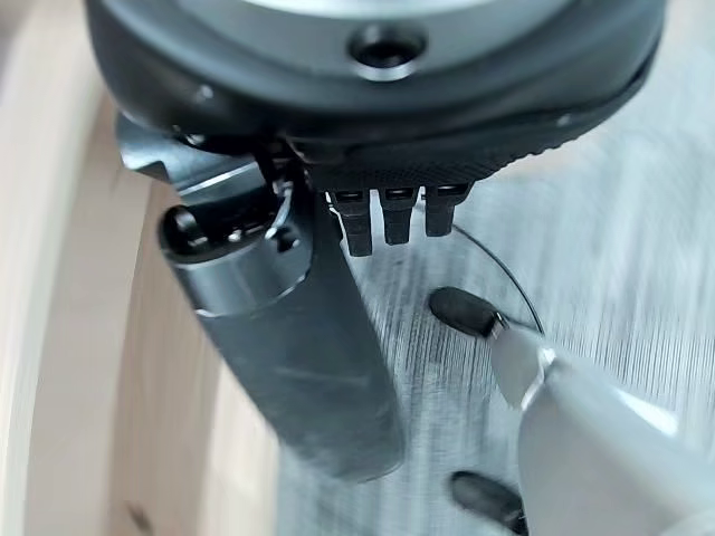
Say which is nearer to the lens: the spot at (508, 221) or the spot at (260, 292).
1. the spot at (260, 292)
2. the spot at (508, 221)
1
Which one is closer to the lens, the spot at (266, 189) or the spot at (566, 213), in this image?
1. the spot at (566, 213)
2. the spot at (266, 189)
2
The spot at (566, 213) is how far from the spot at (266, 189)?
1. 31.3 centimeters
2. 112.0 centimeters
3. 16.5 centimeters
4. 59.2 centimeters
4
Camera distance of the spot at (615, 279)?
1. 51.0 centimeters
2. 80.5 centimeters
1
Tell me the distance from the camera to the spot at (566, 340).
1. 51.7 centimeters
2. 25.2 centimeters
1
